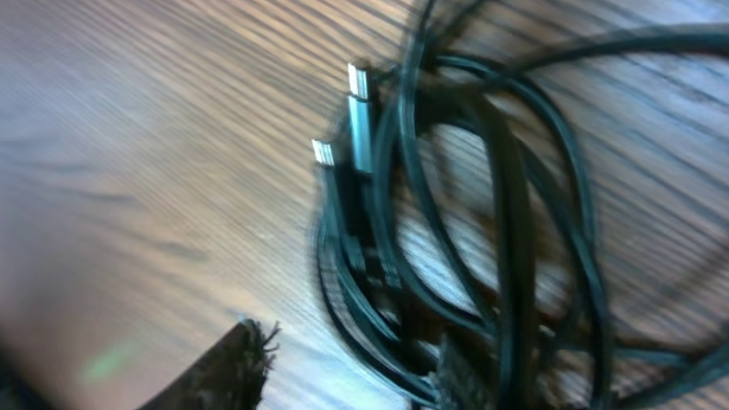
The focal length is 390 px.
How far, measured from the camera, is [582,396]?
11.5 cm

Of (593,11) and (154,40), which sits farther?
(154,40)

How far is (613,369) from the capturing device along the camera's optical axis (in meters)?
0.107

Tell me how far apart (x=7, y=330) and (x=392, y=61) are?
0.346 meters

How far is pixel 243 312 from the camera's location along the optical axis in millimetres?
166

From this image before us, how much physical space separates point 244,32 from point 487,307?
11.8 centimetres

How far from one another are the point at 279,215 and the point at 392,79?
65mm

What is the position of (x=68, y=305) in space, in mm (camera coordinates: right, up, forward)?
(-182, -61, 230)

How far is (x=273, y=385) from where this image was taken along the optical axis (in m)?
0.172

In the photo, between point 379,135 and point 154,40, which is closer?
point 379,135

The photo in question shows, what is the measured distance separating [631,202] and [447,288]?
0.180 ft

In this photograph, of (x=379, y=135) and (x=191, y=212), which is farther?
(x=191, y=212)

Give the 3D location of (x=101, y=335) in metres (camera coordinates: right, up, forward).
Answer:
(-0.156, -0.078, 0.223)

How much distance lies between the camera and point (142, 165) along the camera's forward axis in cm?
16.7

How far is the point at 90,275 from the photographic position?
0.210m

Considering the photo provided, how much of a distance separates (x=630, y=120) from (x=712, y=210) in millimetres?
28

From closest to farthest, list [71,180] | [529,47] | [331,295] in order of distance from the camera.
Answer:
[529,47], [331,295], [71,180]

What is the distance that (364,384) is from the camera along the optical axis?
0.149 meters

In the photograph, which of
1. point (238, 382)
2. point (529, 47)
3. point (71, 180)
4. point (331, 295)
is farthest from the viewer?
point (71, 180)

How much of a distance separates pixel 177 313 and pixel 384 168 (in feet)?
0.451

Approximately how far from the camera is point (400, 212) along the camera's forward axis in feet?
0.398

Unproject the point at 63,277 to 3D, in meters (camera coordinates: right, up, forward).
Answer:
(-0.179, -0.043, 0.224)

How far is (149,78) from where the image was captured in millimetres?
151
